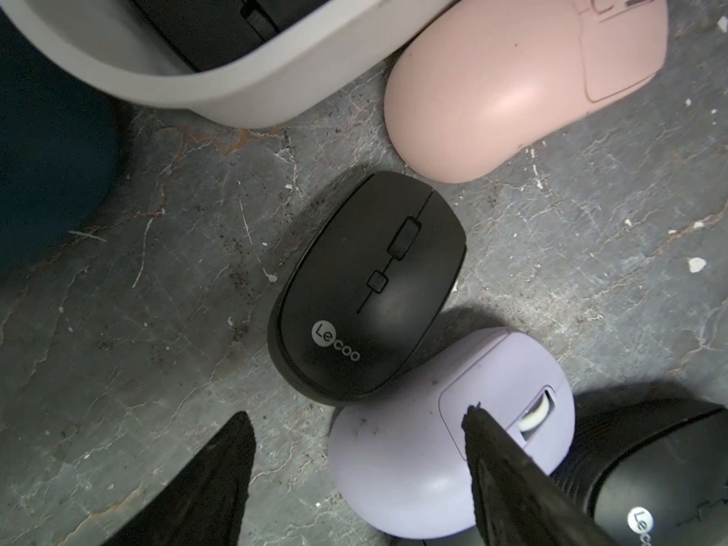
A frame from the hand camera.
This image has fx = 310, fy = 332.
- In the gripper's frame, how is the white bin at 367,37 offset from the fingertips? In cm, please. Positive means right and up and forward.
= [0.3, 10.4, 5.6]
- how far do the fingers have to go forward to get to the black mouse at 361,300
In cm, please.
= 3.4
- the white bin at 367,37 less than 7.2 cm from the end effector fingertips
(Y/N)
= N
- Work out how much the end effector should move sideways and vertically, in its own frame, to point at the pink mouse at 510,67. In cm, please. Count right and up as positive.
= [5.1, 9.6]
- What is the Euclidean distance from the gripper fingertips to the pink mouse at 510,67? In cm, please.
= 12.3
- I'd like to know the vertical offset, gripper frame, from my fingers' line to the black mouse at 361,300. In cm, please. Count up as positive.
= 2.4
